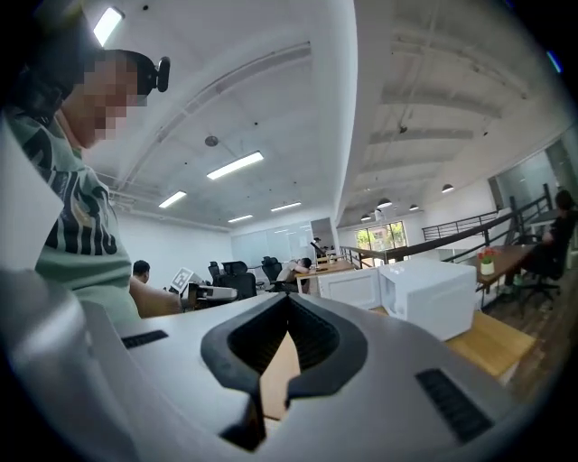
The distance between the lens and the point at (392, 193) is 5.74 m.
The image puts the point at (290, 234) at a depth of 6.10 m.
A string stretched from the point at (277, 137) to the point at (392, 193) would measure 6.16 m.
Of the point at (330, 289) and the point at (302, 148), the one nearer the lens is the point at (330, 289).
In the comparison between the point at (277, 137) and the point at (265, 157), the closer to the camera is the point at (277, 137).
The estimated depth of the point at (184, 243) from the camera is 4.53 m.
